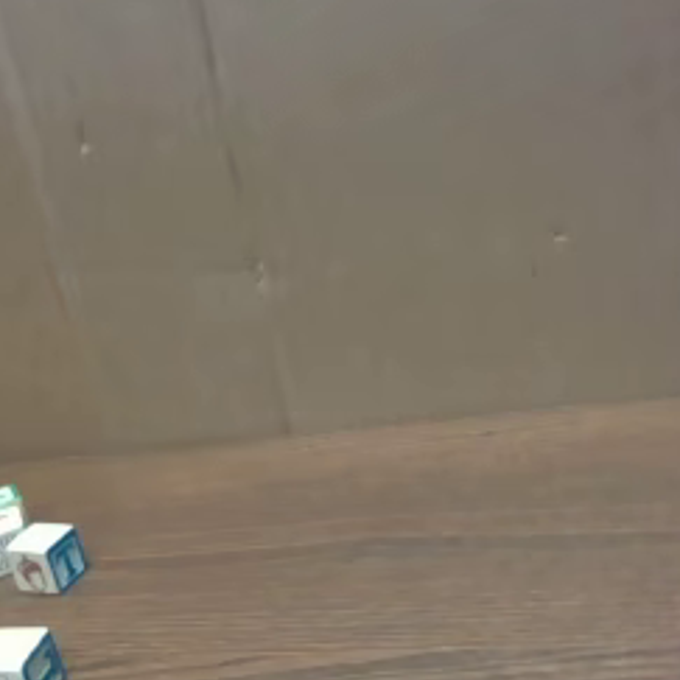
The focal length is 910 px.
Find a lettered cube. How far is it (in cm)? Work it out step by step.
Position in the image: (48, 561)
Edge pixels: (9, 558), (85, 558)
Span in pixels = 85 - 9 = 76 px
Real span: about 4.2 cm
Depth = focal length * real span / span in pixels = 910 * 4.2 / 76 = 50.3 cm
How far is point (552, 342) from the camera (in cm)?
58.6
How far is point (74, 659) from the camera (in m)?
0.457
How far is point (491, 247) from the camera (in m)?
0.569
